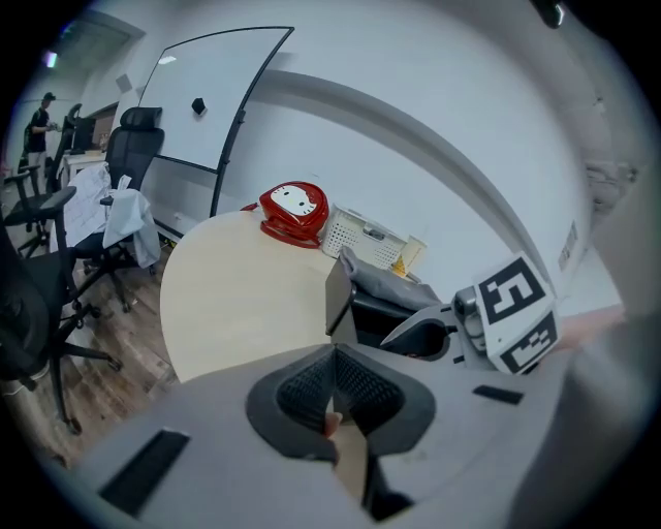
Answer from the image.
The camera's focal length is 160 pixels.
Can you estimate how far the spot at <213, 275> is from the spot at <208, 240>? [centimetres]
12.1

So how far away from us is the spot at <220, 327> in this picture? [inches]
5.8

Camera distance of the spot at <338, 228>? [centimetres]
43.0

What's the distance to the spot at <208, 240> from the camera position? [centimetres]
27.1

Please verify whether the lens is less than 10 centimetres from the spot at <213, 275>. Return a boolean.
False

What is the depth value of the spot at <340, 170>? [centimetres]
81.5

